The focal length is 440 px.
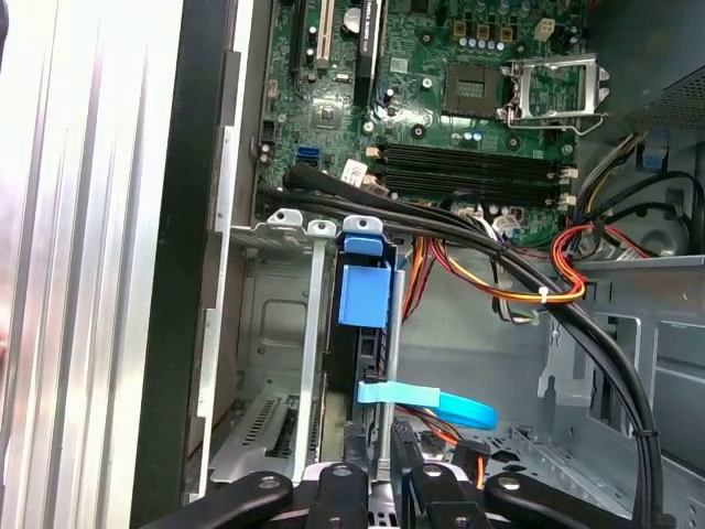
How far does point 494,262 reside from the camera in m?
0.29

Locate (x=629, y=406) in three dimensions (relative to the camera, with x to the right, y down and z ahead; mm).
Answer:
(143, 71, 223)

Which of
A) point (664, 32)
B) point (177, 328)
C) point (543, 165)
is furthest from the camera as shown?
point (543, 165)

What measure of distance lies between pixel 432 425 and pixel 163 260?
15.8 centimetres

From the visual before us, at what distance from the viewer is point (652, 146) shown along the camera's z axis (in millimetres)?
350

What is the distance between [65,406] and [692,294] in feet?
1.40

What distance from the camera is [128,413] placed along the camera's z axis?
1.115 feet

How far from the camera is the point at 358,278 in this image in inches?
7.60

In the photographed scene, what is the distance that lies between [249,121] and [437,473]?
0.27m

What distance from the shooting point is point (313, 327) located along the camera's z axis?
0.636 feet

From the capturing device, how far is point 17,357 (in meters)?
0.34

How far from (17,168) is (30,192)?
0.86 inches

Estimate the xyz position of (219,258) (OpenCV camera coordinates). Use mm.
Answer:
(-56, -4, 184)

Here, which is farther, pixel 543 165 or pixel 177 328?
pixel 543 165

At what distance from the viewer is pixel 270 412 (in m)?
0.29

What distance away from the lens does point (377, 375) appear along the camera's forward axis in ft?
0.64

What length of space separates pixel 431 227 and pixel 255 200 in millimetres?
137

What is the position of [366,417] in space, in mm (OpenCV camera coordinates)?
(6, 67, 197)

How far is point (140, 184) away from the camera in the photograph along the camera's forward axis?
0.35 m

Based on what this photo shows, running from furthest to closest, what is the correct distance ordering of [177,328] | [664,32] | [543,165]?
[543,165] → [664,32] → [177,328]

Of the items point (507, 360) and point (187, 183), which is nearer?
point (187, 183)

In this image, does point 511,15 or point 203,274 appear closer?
point 203,274

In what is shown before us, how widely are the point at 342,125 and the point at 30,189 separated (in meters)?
0.25
